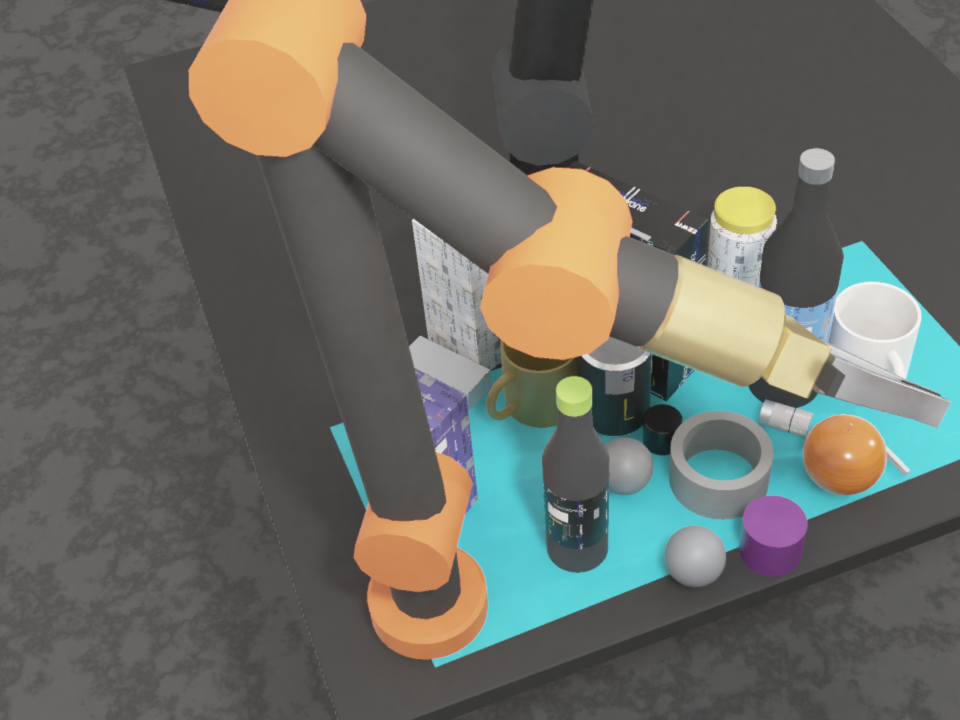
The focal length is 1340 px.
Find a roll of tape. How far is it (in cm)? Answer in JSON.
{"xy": [725, 438], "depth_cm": 134.8}
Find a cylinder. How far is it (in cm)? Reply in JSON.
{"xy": [772, 535], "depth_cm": 123.2}
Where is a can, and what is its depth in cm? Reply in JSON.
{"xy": [617, 386], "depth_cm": 132.0}
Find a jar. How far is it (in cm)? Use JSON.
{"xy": [740, 232], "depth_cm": 139.4}
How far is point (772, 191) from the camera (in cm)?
162.4
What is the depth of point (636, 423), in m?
1.372
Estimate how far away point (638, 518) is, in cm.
131.3
